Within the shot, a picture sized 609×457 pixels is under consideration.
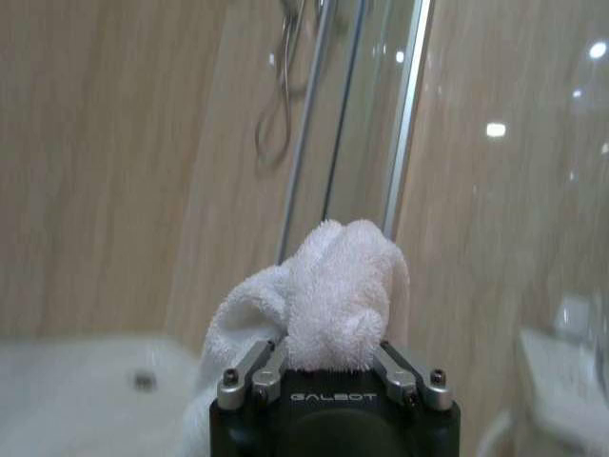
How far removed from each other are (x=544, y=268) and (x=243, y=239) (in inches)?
33.19

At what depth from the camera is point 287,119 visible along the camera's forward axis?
103.1 centimetres

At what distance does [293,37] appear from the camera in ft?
3.485

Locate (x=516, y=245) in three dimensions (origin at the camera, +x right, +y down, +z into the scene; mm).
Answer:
(526, 22, 779)

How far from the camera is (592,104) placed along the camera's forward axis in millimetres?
751

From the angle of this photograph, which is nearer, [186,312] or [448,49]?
[448,49]

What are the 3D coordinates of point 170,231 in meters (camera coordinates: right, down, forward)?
(-0.496, -0.005, 1.104)

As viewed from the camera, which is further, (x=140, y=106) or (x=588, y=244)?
(x=140, y=106)

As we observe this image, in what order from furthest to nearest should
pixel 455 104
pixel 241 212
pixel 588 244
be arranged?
pixel 241 212 → pixel 455 104 → pixel 588 244

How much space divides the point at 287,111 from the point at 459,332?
721 millimetres

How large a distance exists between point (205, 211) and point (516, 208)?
3.144ft

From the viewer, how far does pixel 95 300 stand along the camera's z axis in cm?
91.9

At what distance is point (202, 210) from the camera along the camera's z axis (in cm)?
111.2

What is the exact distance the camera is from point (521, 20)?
834mm

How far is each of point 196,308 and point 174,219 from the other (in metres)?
0.258

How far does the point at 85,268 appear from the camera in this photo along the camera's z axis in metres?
0.884

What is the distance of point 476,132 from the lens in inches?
33.20

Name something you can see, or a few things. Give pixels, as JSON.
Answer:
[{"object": "towel", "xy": [333, 298]}]
